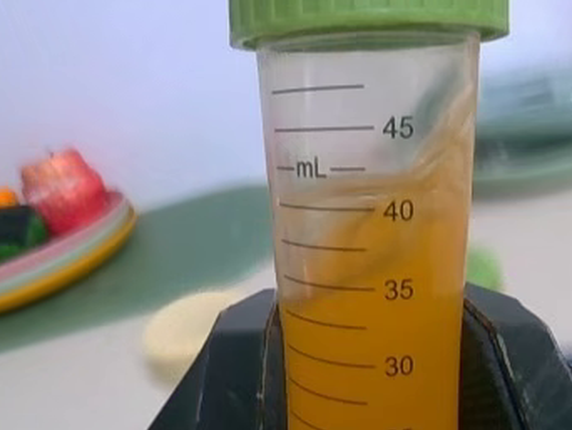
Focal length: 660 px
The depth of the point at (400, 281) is 7.6 cm.
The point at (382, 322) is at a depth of 7.7 cm.
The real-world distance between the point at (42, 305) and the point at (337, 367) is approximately 49.5 cm.
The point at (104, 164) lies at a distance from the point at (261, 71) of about 58.8 cm.
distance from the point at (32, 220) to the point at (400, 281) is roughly 52.3 cm
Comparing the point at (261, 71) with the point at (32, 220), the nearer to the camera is the point at (261, 71).
